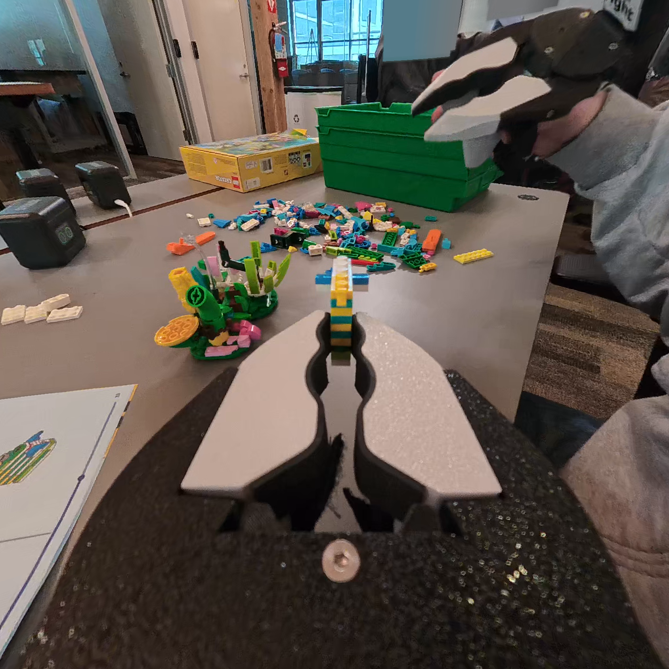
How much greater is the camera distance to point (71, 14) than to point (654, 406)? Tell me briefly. Roughly 2.581 meters.
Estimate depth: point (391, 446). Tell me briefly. Point (391, 446) sits about 0.072 meters away.
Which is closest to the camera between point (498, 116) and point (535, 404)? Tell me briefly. That would be point (498, 116).
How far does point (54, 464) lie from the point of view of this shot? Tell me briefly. It's about 0.181 meters away.
